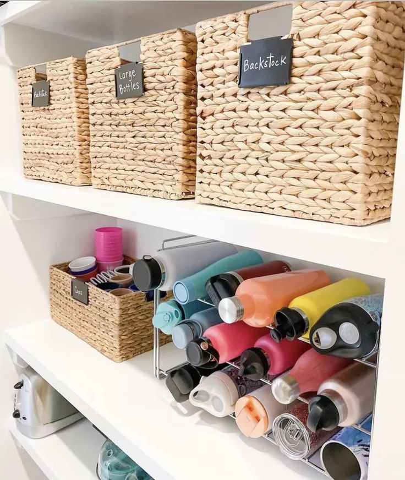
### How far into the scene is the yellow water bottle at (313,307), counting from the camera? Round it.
The distance from the camera to the yellow water bottle at (313,307) comes out to 1.11m.

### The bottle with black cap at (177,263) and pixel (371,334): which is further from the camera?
Of the bottle with black cap at (177,263) and pixel (371,334), the camera is farther from the bottle with black cap at (177,263).

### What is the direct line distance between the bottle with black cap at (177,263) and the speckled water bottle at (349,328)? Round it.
Straight-line distance, the bottle with black cap at (177,263) to the speckled water bottle at (349,328): 0.43m.

